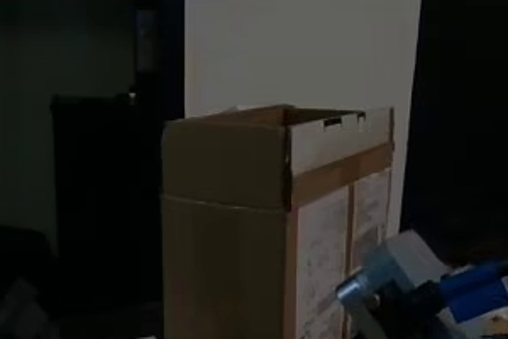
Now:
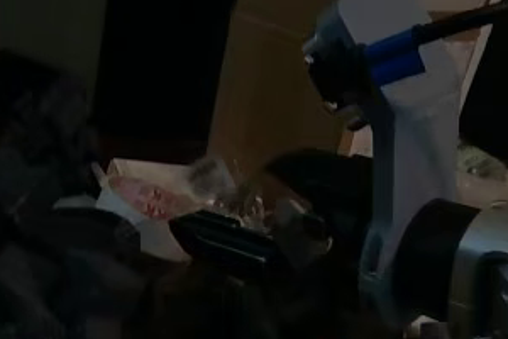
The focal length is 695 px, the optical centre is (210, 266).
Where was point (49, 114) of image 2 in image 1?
[8, 326]
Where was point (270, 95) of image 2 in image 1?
[211, 264]
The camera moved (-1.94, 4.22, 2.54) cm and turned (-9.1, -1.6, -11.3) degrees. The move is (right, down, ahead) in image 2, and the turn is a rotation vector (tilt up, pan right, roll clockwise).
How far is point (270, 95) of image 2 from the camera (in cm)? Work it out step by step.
Same point in image 1: (211, 264)
Lens distortion: small
Without the rotation = (211, 264) rotated by (9.1, 1.6, 11.3) degrees = (242, 155)
Parallax in y = 155 − 95 = 60 px
Pixels from centre = 155 − 266 = -111 px
Depth = (focal length × move down − pixels from centre × move ahead) ÷ parallax = (695 × 4.22 − (-111) × 2.54) ÷ 60 = (2932.9 − (-281.94)) ÷ 60 = 3214.84 ÷ 60 = 53.6 cm
